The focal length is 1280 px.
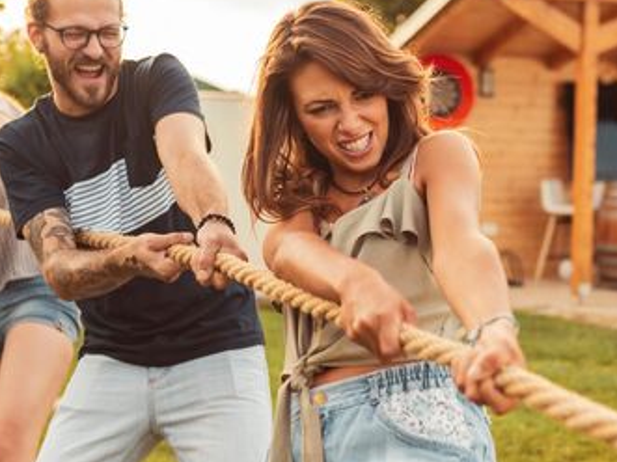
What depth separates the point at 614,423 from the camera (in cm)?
152

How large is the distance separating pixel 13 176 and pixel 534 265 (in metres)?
11.8

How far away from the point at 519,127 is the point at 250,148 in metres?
12.4

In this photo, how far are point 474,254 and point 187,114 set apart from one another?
3.82 ft

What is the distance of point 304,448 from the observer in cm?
207

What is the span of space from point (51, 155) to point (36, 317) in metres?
0.69

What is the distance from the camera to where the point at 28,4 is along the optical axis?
9.95ft

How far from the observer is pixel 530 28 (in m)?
13.5

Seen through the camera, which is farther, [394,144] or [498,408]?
[394,144]

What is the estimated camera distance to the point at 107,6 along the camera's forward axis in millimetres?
2957

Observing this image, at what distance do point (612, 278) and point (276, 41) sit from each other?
11071 millimetres

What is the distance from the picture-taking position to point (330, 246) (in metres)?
2.16

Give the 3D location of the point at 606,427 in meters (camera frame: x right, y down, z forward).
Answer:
(0.36, 0.24, 1.53)

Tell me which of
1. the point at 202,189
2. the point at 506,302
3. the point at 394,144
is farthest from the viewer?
the point at 202,189

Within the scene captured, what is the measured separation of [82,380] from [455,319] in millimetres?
1138

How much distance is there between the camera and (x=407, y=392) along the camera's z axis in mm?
2036

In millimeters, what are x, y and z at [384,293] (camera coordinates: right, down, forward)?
(114, 93, 1897)

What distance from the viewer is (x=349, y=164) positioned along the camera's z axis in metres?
2.22

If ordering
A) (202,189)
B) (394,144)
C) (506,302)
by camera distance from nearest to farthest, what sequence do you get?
(506,302) < (394,144) < (202,189)

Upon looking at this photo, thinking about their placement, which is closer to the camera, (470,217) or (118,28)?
(470,217)

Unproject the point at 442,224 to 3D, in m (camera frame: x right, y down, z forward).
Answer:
(0.22, -0.01, 2.06)

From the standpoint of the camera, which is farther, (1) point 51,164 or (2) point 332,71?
(1) point 51,164

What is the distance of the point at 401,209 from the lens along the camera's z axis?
2.13 metres
